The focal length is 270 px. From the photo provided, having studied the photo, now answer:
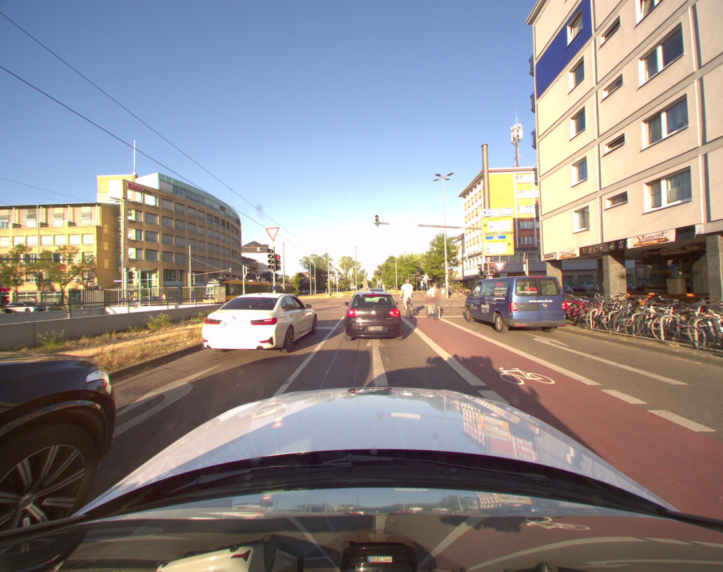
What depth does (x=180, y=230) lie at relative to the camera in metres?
57.6

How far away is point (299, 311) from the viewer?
7614mm

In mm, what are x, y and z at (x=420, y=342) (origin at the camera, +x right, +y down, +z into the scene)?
(1513, 1622, 7652)

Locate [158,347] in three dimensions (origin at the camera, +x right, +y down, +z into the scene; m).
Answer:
(-5.03, 1.49, 6.52)

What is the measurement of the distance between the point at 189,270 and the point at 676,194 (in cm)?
6491

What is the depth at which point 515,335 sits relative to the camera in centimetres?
881

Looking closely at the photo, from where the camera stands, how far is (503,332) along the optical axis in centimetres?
922

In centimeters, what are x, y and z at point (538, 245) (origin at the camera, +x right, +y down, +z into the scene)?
(1303, -295, 2052)

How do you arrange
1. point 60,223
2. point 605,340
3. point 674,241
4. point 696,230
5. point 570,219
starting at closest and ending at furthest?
point 605,340, point 696,230, point 674,241, point 570,219, point 60,223

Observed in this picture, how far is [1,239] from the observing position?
53.0 metres

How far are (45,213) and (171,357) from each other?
6528cm

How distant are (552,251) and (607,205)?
4.81 meters

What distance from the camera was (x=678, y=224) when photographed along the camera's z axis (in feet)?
35.3

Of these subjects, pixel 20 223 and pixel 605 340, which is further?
pixel 20 223

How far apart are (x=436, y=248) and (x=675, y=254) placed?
50430 millimetres

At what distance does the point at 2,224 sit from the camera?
54.0 meters

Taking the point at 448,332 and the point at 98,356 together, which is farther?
the point at 98,356

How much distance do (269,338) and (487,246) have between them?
17.4 m

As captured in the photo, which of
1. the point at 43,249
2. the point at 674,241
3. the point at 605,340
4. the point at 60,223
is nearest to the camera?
the point at 605,340

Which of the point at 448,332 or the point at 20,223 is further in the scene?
the point at 20,223

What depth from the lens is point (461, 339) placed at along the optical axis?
803cm

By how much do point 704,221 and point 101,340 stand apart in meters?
20.8

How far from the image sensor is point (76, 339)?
27.4 feet
